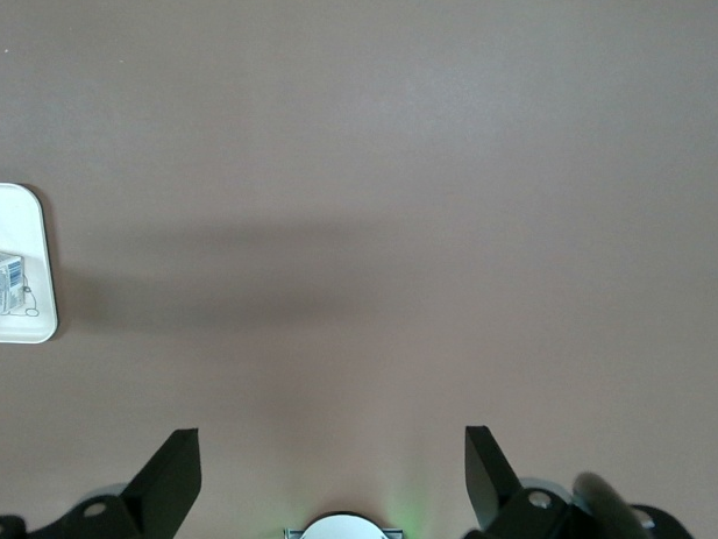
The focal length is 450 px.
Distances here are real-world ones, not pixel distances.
Pixel (134, 101) lies at a distance from pixel (241, 200) of about 17.4 centimetres.
Pixel (134, 101) is at a depth of 55.2 centimetres.
The range from the camera to pixel (104, 169) is 57.3 centimetres.
Judging by eye, pixel (449, 455) is 66.2 centimetres from the camera.
Pixel (221, 183) is at a depth of 57.3 centimetres.
The actual distance between pixel (221, 183) and pixel (449, 455) is close to 50.1 centimetres.
The z-distance from the camera to pixel (612, 354) is 61.5 centimetres.
From the viewpoint of this photo, pixel (532, 256) is 58.5 centimetres away.
